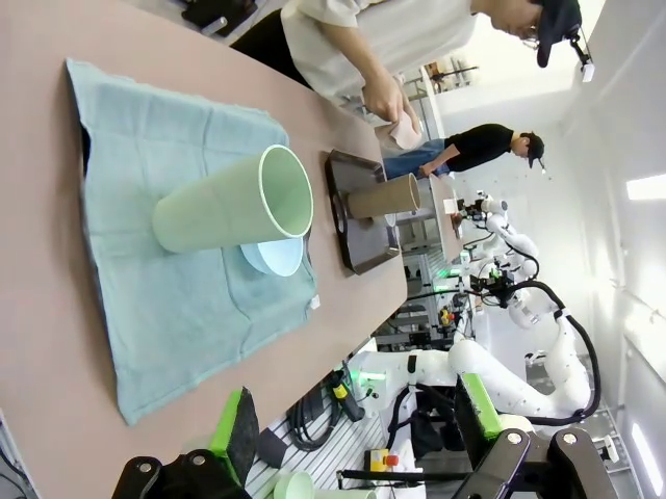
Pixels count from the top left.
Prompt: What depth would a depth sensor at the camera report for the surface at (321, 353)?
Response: About 0.676 meters

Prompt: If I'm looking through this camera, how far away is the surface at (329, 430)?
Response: About 0.922 meters

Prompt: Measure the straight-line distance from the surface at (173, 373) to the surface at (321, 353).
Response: About 0.344 meters

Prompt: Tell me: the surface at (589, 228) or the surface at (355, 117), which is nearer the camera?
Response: The surface at (355, 117)

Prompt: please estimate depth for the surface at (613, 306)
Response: About 3.550 meters

